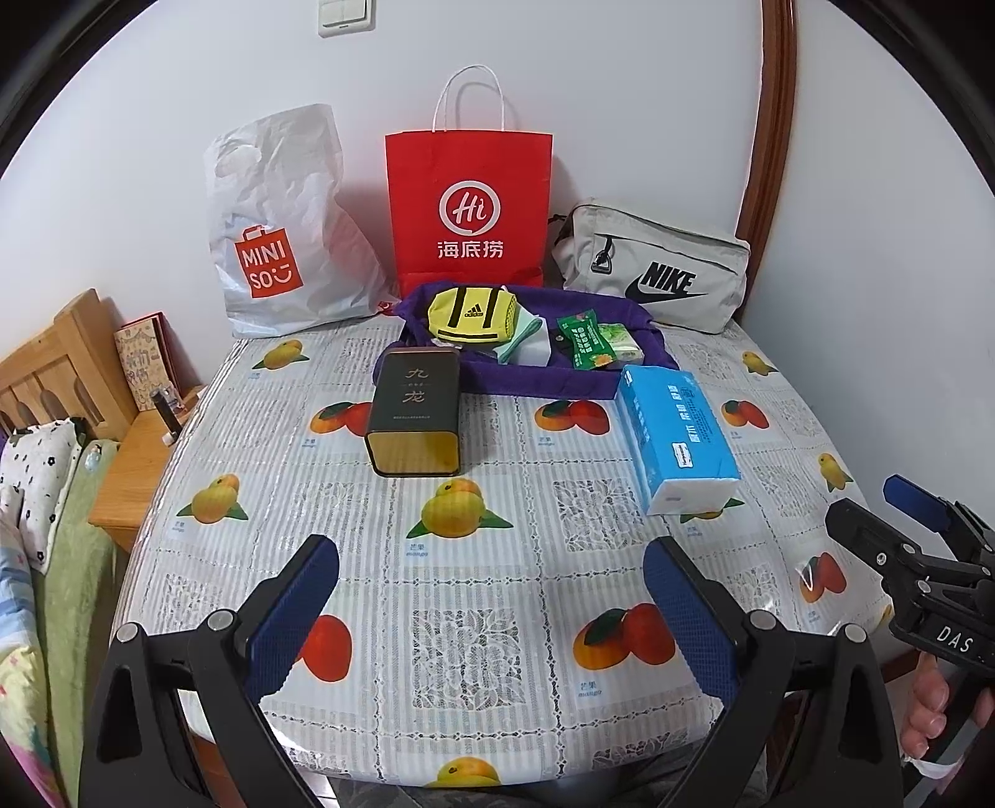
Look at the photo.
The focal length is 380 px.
**Question:** Someone sees this photo reflected in a mirror. Which half, right or left, should they look at to find the part of the grey Nike bag located at column 653, row 274?
**Answer:** left

**Question:** Trimming one side off the image so that the blue tissue pack stays in, which side goes, the left or right?
**Answer:** left

